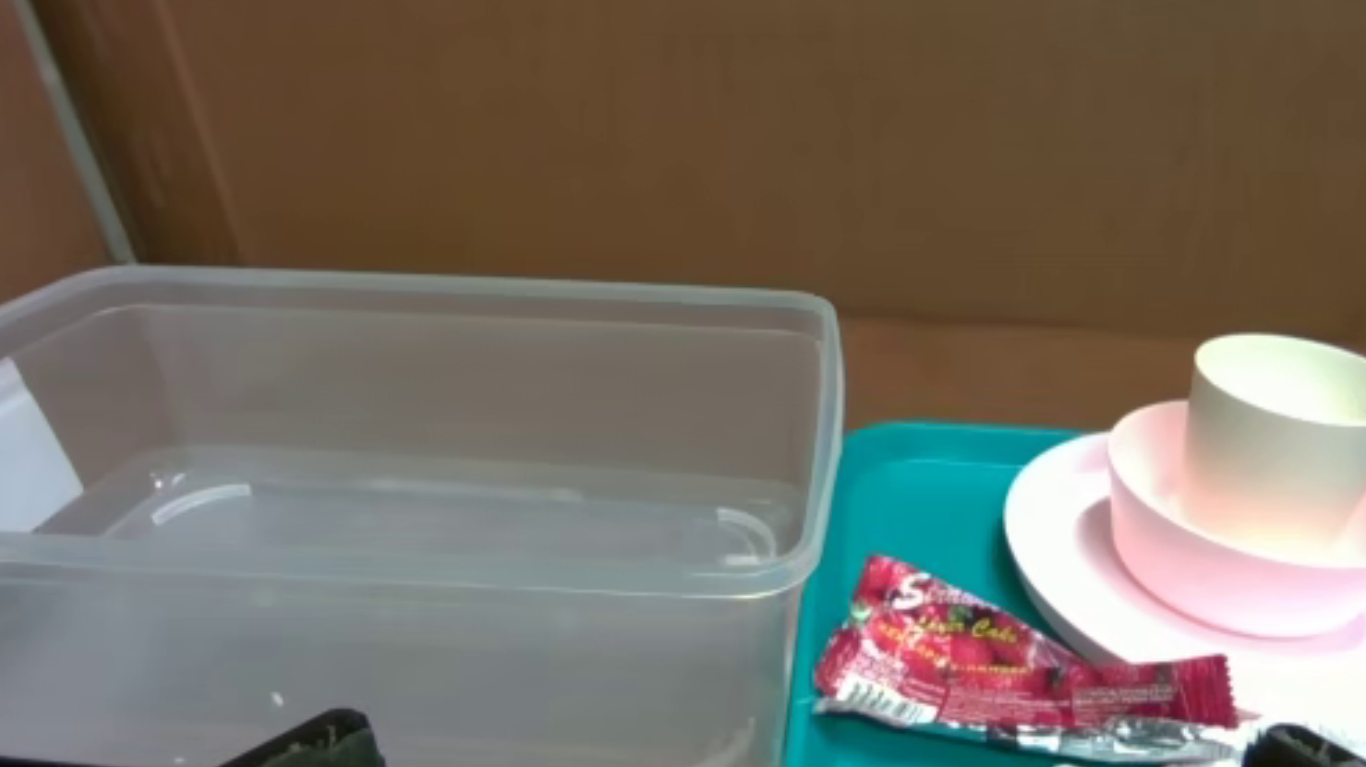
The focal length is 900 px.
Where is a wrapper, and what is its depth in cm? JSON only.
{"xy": [1009, 677], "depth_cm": 30.3}
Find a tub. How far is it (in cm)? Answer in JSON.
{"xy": [400, 524], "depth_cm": 39.0}
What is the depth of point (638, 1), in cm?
53.6
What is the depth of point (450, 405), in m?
0.393
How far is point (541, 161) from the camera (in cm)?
59.2
